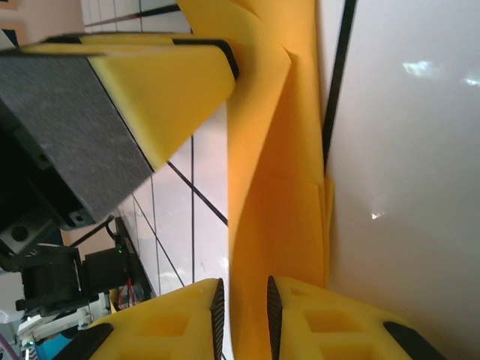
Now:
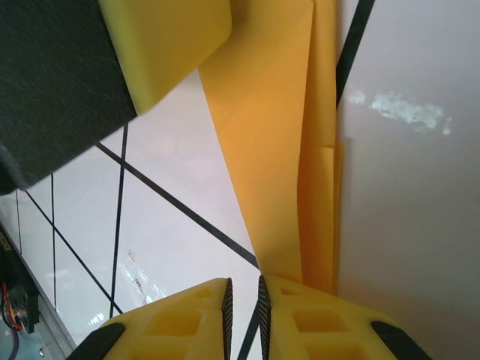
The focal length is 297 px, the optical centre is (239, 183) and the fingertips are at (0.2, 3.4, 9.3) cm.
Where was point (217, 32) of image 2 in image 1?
[220, 90]
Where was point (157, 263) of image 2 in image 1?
[219, 273]
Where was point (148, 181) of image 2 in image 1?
[208, 203]
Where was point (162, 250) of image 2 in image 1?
[221, 263]
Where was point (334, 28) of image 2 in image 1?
[316, 81]
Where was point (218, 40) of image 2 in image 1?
[224, 94]
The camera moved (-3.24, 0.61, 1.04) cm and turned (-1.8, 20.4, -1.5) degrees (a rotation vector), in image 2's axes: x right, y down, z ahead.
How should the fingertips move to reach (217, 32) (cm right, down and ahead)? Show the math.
In image 1: (220, 90)
Lens distortion: small
Without the rotation = (220, 90) rotated by (1.8, -20.4, 1.5) degrees = (108, 68)
Disparity in x = 108 − 217 = -109 px
Pixels from centre = 108 − 239 = -131 px
Depth = (focal length × move right − pixels from centre × move ahead) ÷ disparity = (297 × (-3.24) − (-131) × 1.04) ÷ (-109) = (-962.28 − (-136.24)) ÷ (-109) = -826.04 ÷ (-109) = 7.6 cm
Right of the camera = (x − centre x) × depth ÷ focal length = (217 − 239) × 7.6 ÷ 297 = -0.6 cm
Down from the camera = (y − centre y) × depth ÷ focal length = (32 − 183) × 7.6 ÷ 297 = -3.9 cm
From the fingertips = (right, down, depth) − fingertips = (-0.6, -3.9, 7.6) − (0.2, 3.4, 9.3) = (-0.8, -7.3, -1.7) cm
Would the fingertips close on that exact spot? no
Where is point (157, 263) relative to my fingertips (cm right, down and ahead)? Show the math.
In image 1: (219, 273)
Lens distortion: small
Without the rotation = (219, 273) rotated by (1.8, -20.4, 1.5) degrees = (103, 269)
Disparity in x = 103 − 157 = -54 px
Pixels from centre = 103 − 239 = -136 px
Depth = (focal length × move right − pixels from centre × move ahead) ÷ disparity = (297 × (-3.24) − (-136) × 1.04) ÷ (-54) = (-962.28 − (-141.44)) ÷ (-54) = -820.84 ÷ (-54) = 15.2 cm
Right of the camera = (x − centre x) × depth ÷ focal length = (157 − 239) × 15.2 ÷ 297 = -4.2 cm
Down from the camera = (y − centre y) × depth ÷ focal length = (263 − 183) × 15.2 ÷ 297 = 4.1 cm
From the fingertips = (right, down, depth) − fingertips = (-4.2, 4.1, 15.2) − (0.2, 3.4, 9.3) = (-4.4, 0.7, 5.9) cm
Would the fingertips close on that exact spot? no
